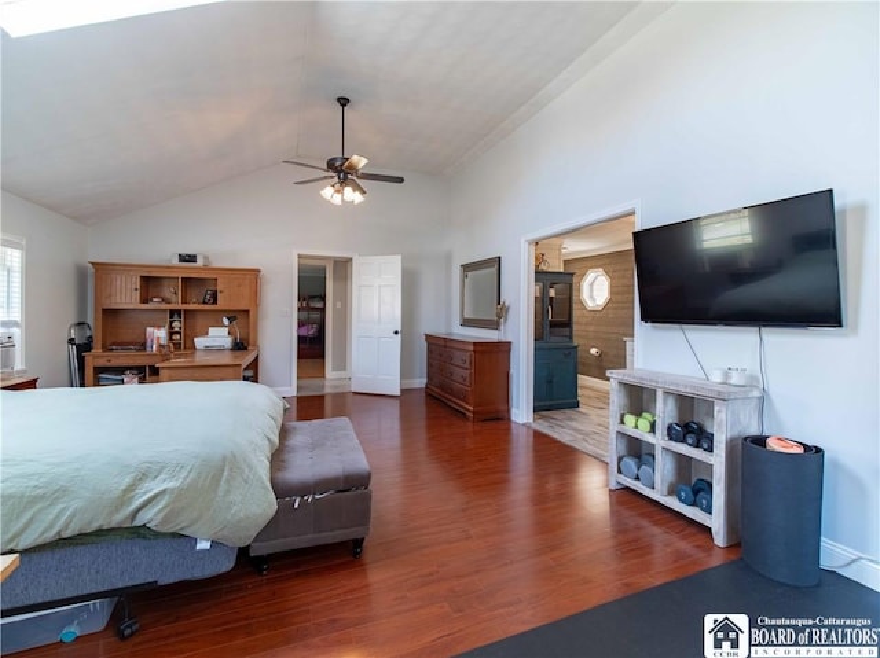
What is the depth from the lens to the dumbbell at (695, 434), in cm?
248.4
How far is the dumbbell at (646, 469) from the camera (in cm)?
276.6
